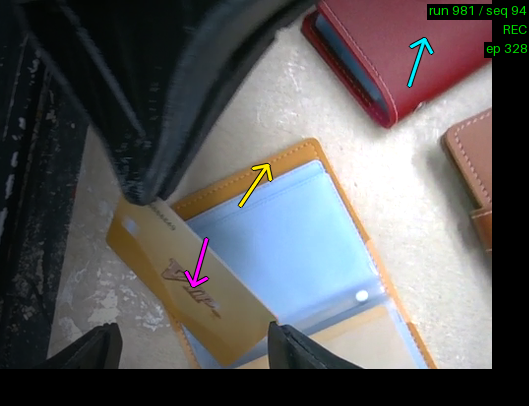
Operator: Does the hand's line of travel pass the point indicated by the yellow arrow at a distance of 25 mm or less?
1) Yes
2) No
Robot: 2
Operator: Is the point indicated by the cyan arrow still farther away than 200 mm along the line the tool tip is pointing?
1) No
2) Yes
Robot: 1
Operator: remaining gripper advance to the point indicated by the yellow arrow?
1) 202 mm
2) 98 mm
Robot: 2
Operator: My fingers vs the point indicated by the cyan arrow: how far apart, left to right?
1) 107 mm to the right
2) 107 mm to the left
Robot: 1
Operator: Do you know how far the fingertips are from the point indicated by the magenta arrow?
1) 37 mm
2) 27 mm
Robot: 1
